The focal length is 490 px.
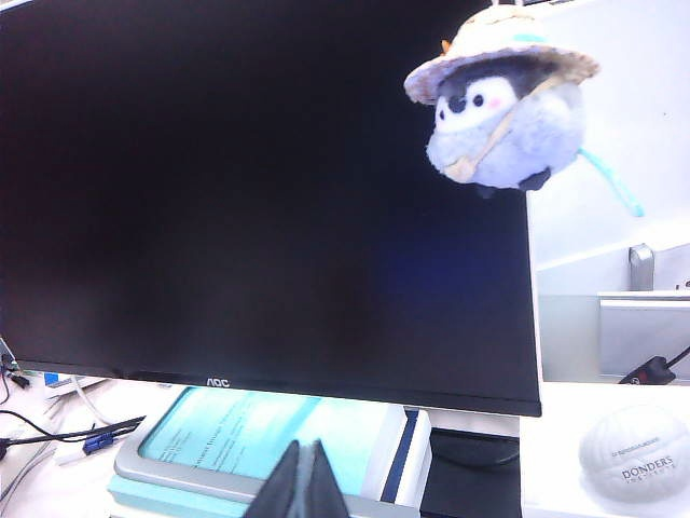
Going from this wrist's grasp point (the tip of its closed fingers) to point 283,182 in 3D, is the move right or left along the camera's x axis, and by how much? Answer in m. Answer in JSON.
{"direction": "left", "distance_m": 0.033}

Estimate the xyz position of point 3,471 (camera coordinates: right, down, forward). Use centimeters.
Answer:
(-46.5, 28.6, 65.3)

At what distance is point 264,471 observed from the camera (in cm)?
44.6

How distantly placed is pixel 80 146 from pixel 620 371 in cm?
49.8

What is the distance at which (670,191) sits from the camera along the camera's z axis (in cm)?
49.5

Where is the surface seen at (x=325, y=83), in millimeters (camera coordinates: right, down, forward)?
(-14, -92, 259)

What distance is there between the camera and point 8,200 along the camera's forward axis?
1.285 ft

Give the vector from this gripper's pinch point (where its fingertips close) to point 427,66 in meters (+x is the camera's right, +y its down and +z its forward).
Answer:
(0.037, -0.109, 0.088)

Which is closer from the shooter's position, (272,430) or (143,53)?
(143,53)

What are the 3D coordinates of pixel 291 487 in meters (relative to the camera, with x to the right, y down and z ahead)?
(-0.010, 0.037, 0.080)

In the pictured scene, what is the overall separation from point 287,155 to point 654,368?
1.212 ft

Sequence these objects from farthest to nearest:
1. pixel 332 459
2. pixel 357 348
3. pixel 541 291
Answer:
pixel 541 291 > pixel 332 459 > pixel 357 348

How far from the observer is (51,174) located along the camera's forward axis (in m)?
0.361

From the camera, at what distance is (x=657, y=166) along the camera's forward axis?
1.596 feet

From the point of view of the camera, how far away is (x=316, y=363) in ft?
1.228

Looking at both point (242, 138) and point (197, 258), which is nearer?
point (242, 138)

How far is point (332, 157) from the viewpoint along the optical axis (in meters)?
0.279

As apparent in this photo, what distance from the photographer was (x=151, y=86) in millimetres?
296

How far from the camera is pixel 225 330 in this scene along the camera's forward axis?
1.277 ft

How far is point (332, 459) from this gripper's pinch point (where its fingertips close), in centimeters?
37.4

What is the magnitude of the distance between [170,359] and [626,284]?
471 mm

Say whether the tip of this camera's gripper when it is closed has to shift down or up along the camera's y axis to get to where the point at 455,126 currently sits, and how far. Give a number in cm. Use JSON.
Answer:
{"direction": "up", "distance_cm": 8.9}

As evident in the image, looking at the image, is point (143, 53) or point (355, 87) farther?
point (143, 53)

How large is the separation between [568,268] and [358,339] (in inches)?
11.47

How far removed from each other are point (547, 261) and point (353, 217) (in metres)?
0.307

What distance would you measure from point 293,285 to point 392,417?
215 mm

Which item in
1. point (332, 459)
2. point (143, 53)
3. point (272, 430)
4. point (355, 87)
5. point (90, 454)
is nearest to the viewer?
point (355, 87)
